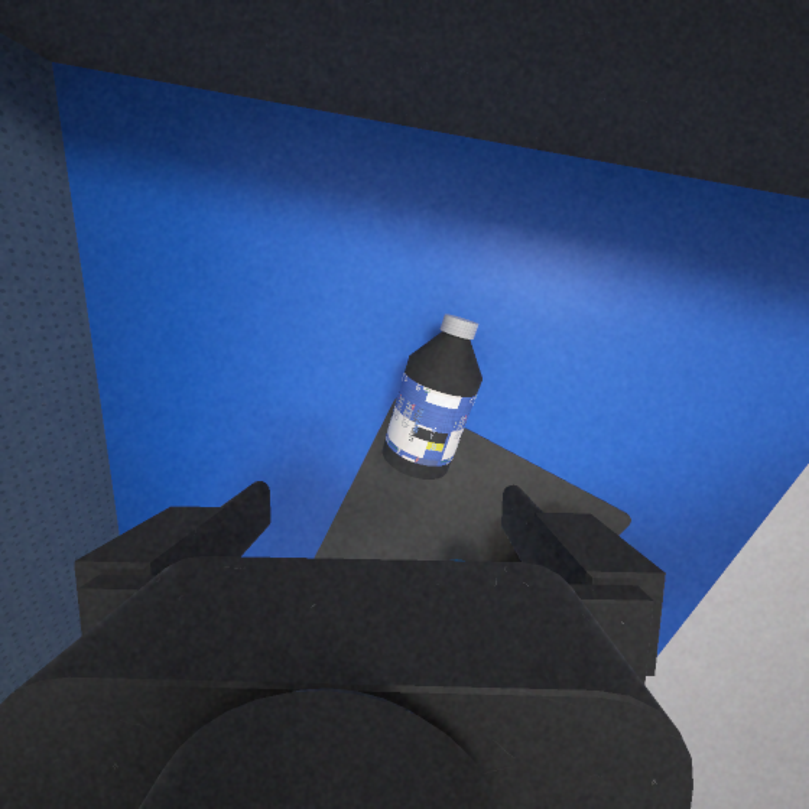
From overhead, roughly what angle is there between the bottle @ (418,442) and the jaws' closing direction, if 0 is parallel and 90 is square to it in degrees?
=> 75
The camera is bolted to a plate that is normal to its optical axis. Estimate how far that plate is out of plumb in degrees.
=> 68
